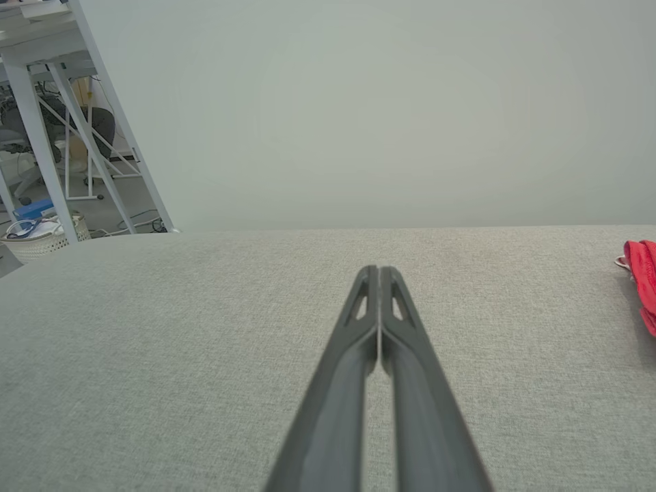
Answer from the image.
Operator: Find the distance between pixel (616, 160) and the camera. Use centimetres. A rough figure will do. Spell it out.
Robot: Fifty-four centimetres.
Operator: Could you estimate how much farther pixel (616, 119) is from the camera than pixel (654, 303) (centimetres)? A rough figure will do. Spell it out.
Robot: Twenty-eight centimetres.
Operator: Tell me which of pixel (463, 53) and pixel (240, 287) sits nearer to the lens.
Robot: Pixel (240, 287).
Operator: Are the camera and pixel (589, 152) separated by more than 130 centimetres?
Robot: No.
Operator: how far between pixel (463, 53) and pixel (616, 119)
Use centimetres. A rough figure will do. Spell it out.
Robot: Twenty-eight centimetres.
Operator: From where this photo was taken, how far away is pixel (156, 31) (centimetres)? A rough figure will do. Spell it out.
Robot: Sixty-eight centimetres.
